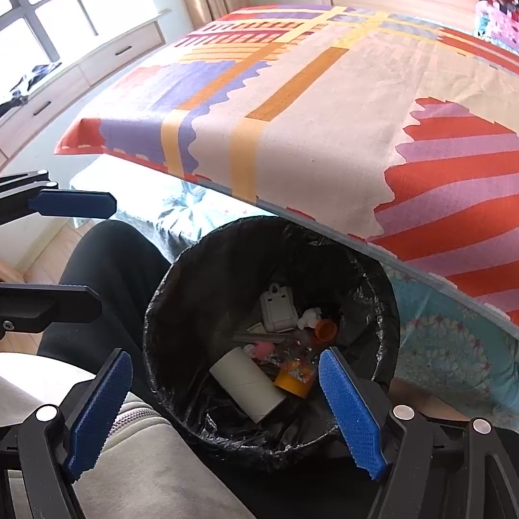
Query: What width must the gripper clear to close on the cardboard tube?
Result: 5.3 cm wide.
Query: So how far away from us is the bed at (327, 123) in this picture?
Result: The camera is 18.9 cm from the bed.
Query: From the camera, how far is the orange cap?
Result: It's about 34.0 cm away.
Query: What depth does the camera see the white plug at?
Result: 38.9 cm, roughly.
